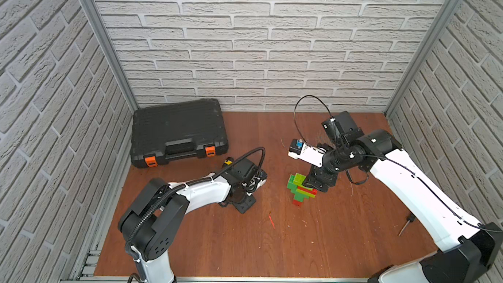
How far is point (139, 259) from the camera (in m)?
0.538
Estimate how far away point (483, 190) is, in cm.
76.3
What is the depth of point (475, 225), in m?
0.426
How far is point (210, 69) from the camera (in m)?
1.101
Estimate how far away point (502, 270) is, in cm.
70.8
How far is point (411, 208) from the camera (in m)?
0.483
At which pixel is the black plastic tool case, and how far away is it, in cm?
(164, 134), 104.6 cm
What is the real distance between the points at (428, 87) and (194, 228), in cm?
100.4
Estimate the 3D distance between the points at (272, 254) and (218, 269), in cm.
17.4
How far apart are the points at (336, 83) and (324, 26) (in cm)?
28.0
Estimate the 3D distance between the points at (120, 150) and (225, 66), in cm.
57.6
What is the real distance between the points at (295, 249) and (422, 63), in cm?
85.3
